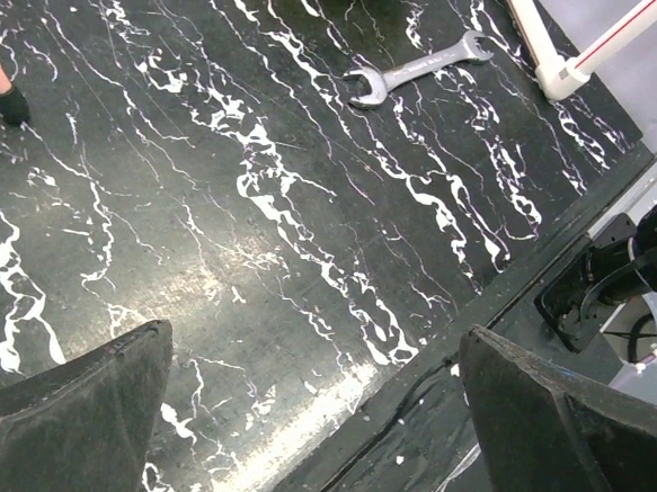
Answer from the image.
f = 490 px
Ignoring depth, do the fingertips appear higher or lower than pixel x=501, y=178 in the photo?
lower
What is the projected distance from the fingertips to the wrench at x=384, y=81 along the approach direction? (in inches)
15.5
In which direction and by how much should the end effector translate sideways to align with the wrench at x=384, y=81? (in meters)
right by 0.068
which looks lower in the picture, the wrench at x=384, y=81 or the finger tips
the finger tips
